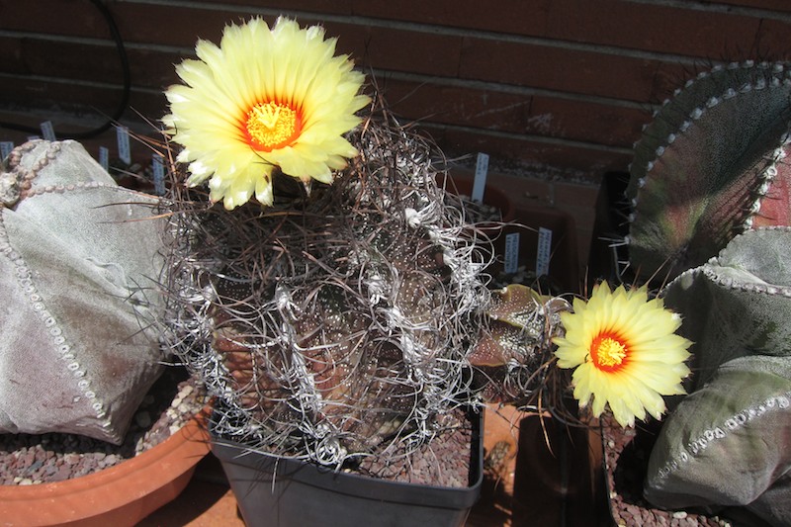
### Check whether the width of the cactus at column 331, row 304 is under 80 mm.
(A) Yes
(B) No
B

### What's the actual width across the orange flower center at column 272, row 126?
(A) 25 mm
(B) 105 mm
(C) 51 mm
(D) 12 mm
A

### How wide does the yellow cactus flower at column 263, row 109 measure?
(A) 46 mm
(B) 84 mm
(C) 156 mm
B

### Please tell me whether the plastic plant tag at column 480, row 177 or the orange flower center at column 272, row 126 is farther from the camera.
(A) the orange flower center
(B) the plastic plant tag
B

